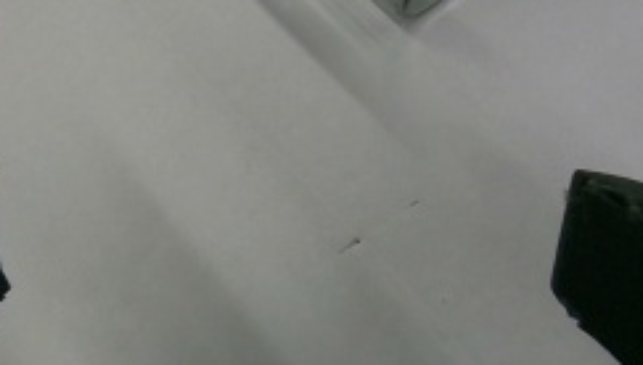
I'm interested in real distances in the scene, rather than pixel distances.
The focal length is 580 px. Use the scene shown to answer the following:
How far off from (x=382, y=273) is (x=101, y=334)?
7.0 cm

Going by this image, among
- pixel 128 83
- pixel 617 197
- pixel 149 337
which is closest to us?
pixel 617 197

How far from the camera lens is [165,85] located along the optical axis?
158mm

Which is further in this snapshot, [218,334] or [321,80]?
[321,80]

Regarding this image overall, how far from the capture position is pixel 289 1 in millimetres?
169

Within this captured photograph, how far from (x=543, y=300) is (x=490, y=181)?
31 millimetres

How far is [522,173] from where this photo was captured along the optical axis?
156 mm

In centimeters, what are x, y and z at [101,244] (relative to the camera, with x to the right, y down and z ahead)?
(-5.7, 1.6, 14.3)

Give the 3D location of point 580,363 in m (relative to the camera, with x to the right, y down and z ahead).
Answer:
(0.057, 0.041, 0.143)

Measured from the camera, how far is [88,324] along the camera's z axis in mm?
136

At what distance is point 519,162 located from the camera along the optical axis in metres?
0.16

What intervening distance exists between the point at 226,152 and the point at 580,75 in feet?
0.32

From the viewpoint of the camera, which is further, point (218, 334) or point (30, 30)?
point (30, 30)

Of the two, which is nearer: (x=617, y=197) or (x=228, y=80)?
(x=617, y=197)

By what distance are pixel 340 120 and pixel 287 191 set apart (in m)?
0.03

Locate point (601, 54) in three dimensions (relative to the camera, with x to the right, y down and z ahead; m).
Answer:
(0.075, -0.035, 0.169)

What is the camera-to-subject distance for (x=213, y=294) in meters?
0.14

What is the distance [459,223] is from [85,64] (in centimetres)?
11.1

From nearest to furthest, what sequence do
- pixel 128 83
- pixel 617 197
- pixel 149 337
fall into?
pixel 617 197, pixel 149 337, pixel 128 83

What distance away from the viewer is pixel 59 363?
13.3cm

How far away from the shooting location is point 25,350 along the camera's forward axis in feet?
0.44

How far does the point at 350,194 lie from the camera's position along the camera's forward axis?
0.497ft

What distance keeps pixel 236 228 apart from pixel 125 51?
63 millimetres
